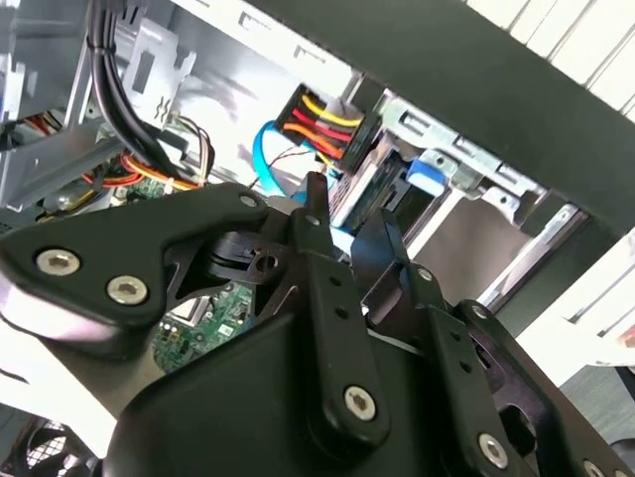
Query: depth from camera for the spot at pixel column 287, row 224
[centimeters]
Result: About 11.8 cm from the camera.
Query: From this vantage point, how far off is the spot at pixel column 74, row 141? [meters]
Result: The depth is 0.229 m.
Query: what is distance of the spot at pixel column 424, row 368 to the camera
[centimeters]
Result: About 8.8 cm from the camera.
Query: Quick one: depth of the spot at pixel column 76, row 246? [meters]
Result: That's 0.070 m.
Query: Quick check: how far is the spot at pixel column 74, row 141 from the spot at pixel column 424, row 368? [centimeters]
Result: Around 23.5 cm.
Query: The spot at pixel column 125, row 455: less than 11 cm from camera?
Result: yes
